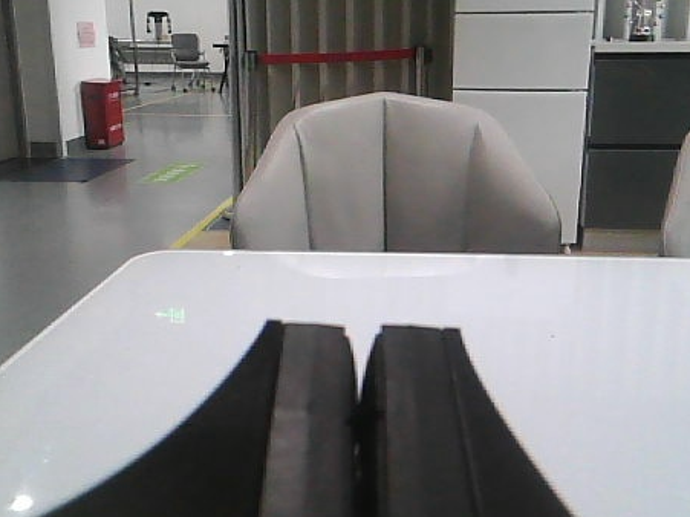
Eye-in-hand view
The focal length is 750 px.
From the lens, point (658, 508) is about 0.448m away.
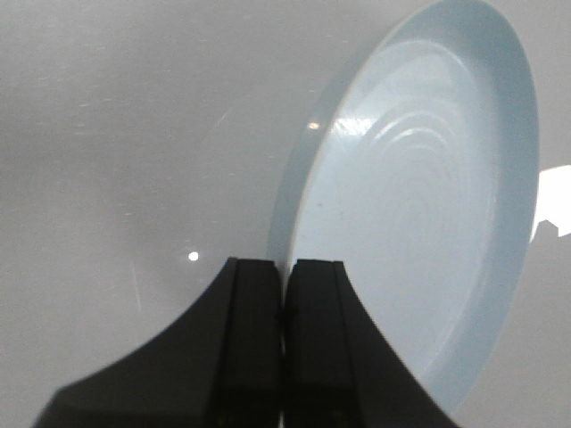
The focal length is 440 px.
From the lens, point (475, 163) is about 0.211m away.
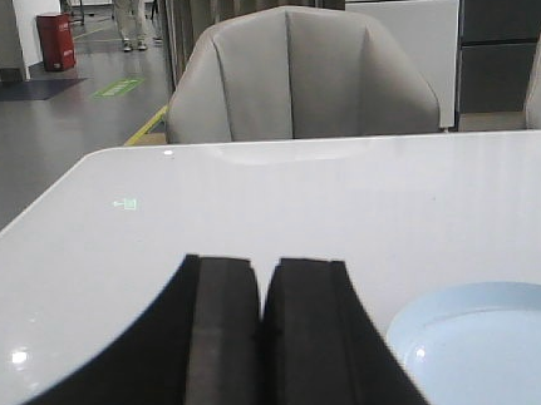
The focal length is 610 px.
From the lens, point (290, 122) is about 1.193m away.
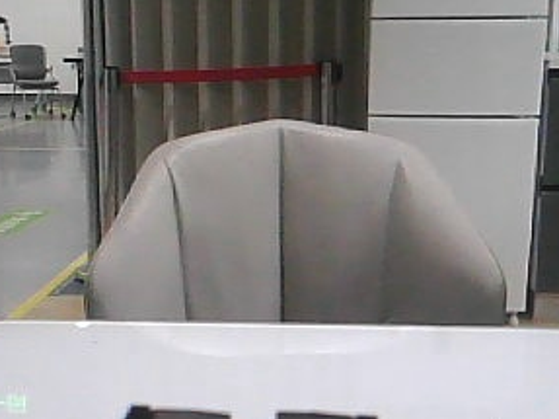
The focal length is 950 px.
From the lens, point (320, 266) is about 1.199m away.
